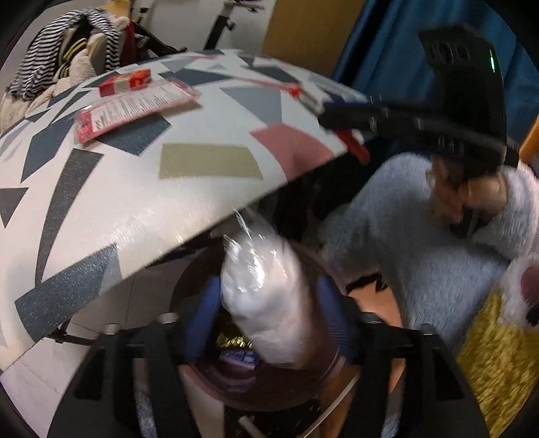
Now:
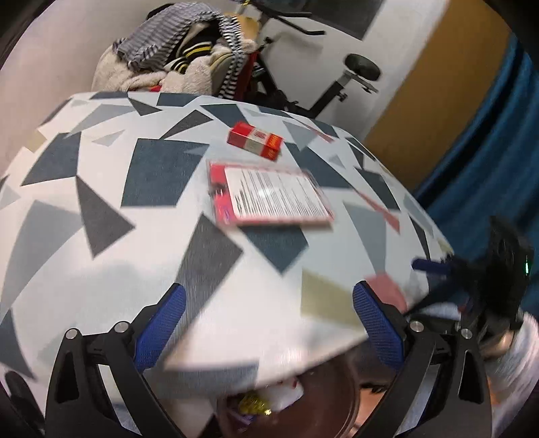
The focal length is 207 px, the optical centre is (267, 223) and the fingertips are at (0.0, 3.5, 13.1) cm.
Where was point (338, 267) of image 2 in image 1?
[209, 130]
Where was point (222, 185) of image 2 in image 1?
[87, 121]
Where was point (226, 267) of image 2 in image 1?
[87, 173]
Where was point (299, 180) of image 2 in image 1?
[163, 87]
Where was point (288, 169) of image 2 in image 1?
[153, 85]
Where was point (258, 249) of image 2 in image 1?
[116, 147]
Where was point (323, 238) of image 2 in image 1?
[191, 115]
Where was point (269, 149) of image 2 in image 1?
[135, 80]
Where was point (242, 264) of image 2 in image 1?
[100, 164]
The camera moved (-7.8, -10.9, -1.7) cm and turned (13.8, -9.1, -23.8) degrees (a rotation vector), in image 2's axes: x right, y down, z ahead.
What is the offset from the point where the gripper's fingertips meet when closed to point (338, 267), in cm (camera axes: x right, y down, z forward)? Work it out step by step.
Match in image 1: (209, 130)
Lens distortion: too large to triangulate
Depth ≈ 23.5 cm
Right of the camera ≈ 8.5 cm
Down from the camera ≈ 5.2 cm
From the fingertips = (right, down, depth) - fingertips = (8.5, 5.2, 23.5) - (0.0, 3.5, 13.1) = (8.5, 1.7, 10.4) cm
Between the fingers? no
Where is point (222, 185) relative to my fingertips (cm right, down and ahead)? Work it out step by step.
Match in image 1: (87, 121)
Lens distortion: too large to triangulate
Depth ≈ 23.4 cm
Right of the camera ≈ -5.2 cm
Down from the camera ≈ -4.5 cm
From the fingertips = (right, down, depth) - fingertips = (-5.2, -4.5, 23.4) - (0.0, 3.5, 13.1) = (-5.2, -8.0, 10.3) cm
Between the fingers? no
